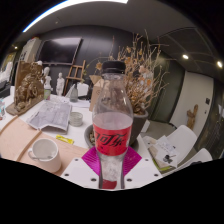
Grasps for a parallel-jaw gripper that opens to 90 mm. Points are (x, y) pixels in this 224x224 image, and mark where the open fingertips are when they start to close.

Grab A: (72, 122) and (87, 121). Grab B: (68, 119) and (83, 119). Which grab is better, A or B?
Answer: B

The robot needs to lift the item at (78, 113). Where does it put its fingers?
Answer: [[68, 118], [83, 120]]

